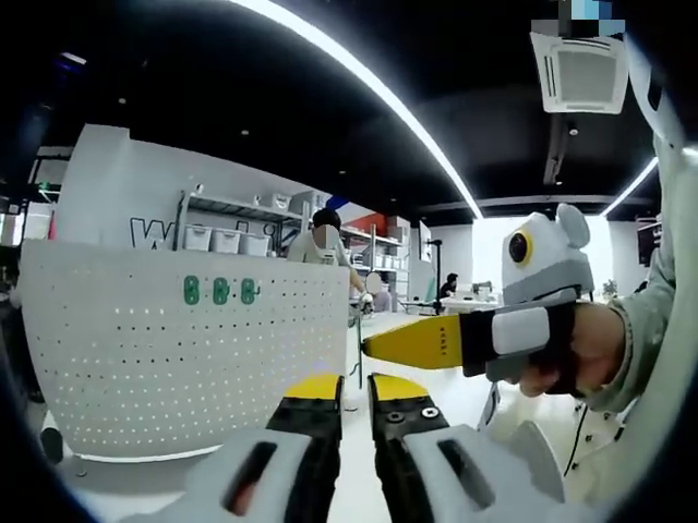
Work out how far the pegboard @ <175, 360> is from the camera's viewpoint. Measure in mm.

The depth is 254 millimeters.

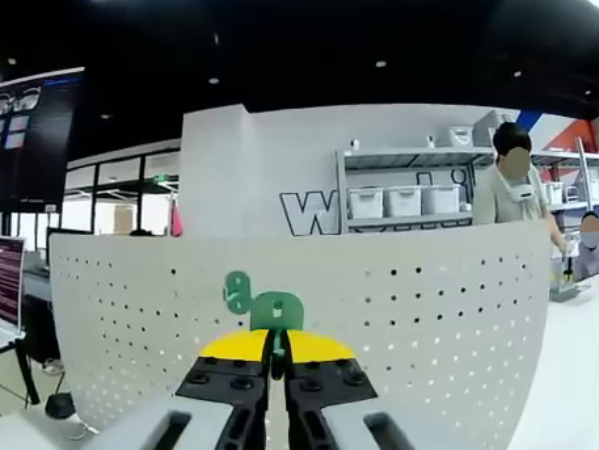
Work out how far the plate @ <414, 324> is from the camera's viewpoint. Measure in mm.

The depth is 249 millimeters.

